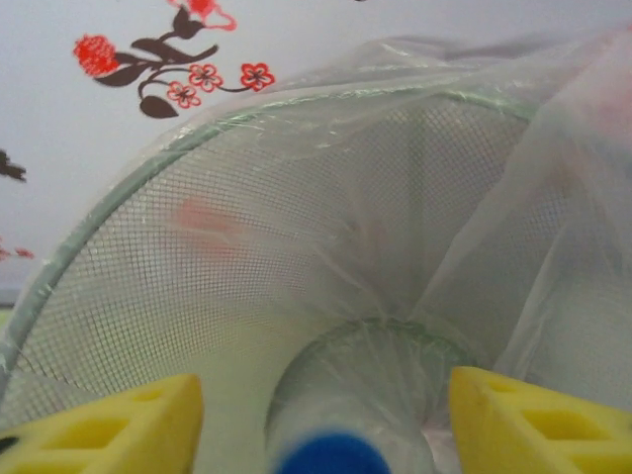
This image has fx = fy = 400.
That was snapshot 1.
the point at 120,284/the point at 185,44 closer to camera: the point at 120,284
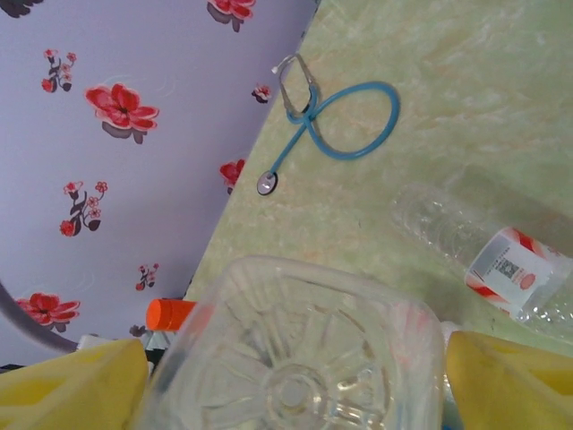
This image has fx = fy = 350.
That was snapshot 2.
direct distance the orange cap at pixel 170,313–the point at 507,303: 49 cm
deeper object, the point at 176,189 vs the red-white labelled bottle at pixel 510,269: the point at 176,189
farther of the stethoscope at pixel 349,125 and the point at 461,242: the stethoscope at pixel 349,125
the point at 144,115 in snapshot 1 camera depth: 27 cm
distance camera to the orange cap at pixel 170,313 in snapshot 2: 58 cm
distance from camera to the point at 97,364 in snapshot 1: 19 cm
